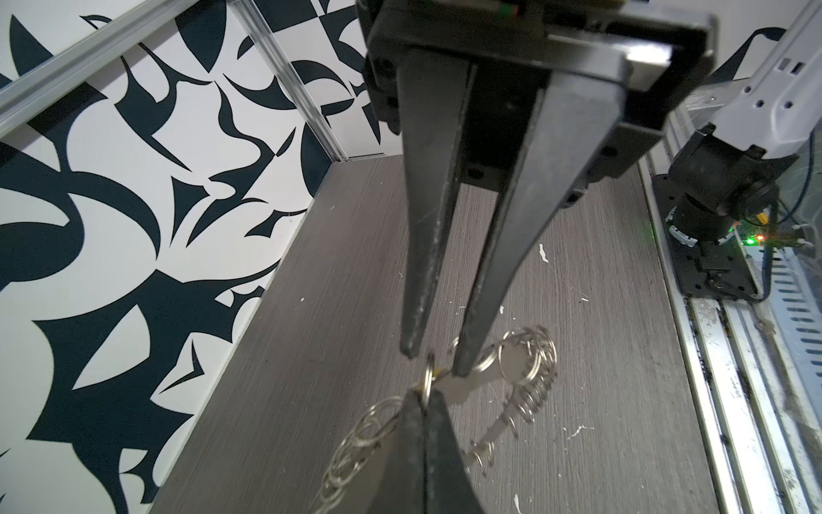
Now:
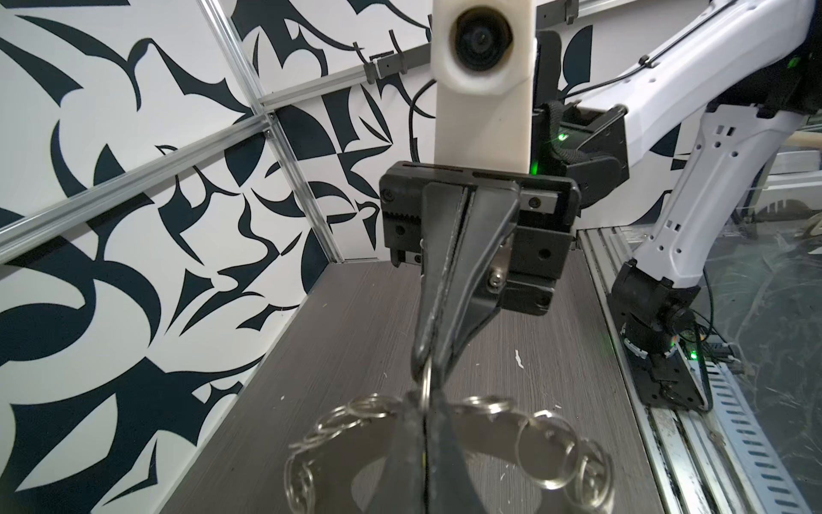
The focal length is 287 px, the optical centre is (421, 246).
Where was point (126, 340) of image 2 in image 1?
[130, 254]
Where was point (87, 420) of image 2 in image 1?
[118, 329]
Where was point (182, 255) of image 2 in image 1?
[162, 161]
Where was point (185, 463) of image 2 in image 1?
[225, 357]
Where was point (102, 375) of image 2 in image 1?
[118, 289]
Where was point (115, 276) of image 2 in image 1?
[92, 188]
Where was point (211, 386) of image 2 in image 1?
[232, 291]
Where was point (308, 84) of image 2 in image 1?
out of view
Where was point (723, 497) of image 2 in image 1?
[761, 382]
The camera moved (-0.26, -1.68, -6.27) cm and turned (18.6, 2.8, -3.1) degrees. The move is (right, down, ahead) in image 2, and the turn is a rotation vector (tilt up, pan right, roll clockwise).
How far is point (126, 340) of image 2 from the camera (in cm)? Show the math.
In image 1: (130, 254)
Lens distortion: small
Corrected for the turn = (130, 254) rotated by (-18.6, -2.8, 3.1) degrees = (79, 336)
Parallax in x = 79 − 126 = -47 px
Pixels from centre = 79 − 421 = -342 px
Depth = (focal length × move right − pixels from centre × move ahead) ÷ parallax = (287 × (-0.26) − (-342) × (-6.27)) ÷ (-47) = (-74.62 − 2144.34) ÷ (-47) = -2218.96 ÷ (-47) = 47.2 cm
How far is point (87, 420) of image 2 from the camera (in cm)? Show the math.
In image 1: (118, 329)
Lens distortion: small, but non-square pixels can throw off triangulation
Estimated depth ≈ 42.1 cm
